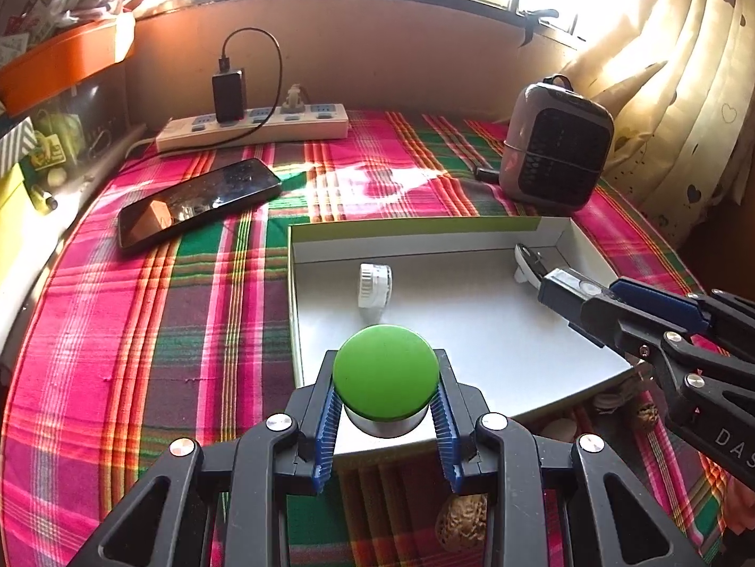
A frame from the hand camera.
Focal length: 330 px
the green lid @ (385, 376) width (real)	33 mm
the green lid @ (385, 376) depth	98 mm
d(the black phone @ (244, 184), the green lid @ (385, 376))	252 mm
